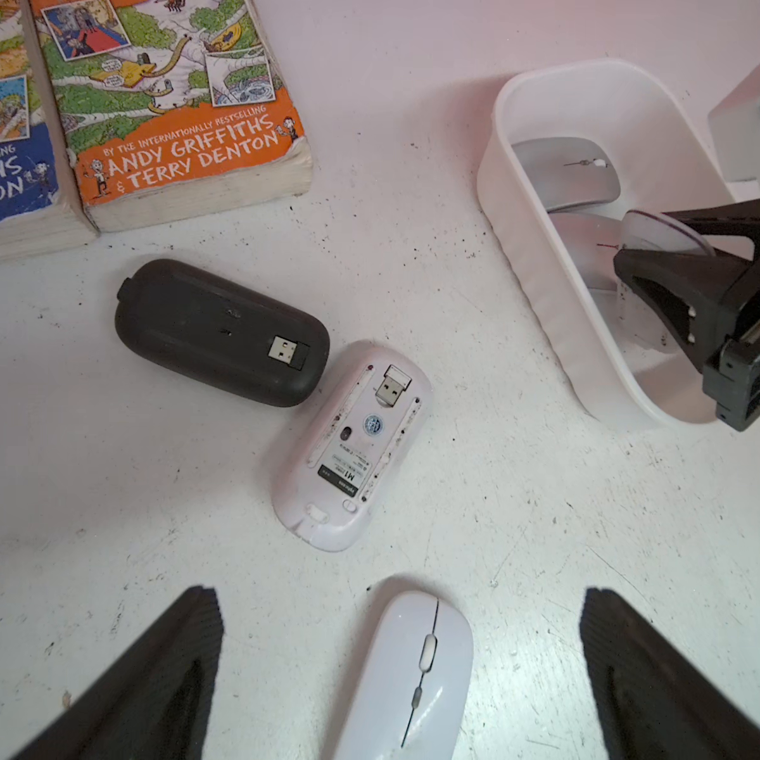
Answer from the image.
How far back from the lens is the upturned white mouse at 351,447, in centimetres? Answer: 23.3 cm.
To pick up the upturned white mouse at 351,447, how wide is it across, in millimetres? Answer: 54 mm.
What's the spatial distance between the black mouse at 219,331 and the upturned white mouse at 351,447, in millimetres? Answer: 93 mm.
